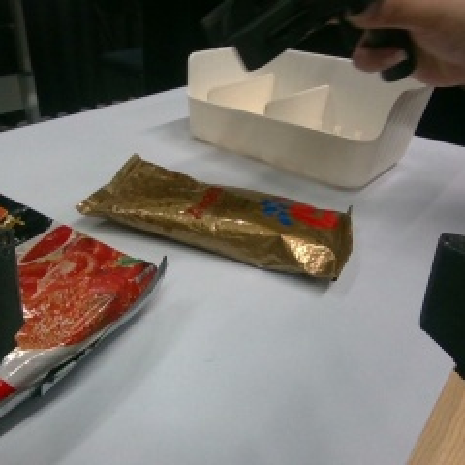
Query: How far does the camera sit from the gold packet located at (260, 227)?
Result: 29.2 cm
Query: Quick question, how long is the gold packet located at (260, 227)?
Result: 19.3 cm
